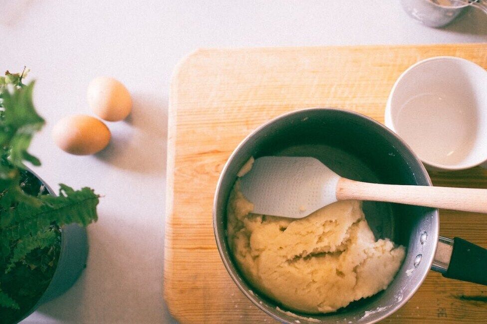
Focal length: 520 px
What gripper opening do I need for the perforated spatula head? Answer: ~5.1 centimeters
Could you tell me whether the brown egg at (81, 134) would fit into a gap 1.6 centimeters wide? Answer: nope
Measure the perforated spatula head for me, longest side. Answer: ~8.0 centimeters
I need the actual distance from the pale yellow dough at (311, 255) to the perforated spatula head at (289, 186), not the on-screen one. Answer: ~6.1 centimeters
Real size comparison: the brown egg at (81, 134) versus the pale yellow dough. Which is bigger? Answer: the pale yellow dough
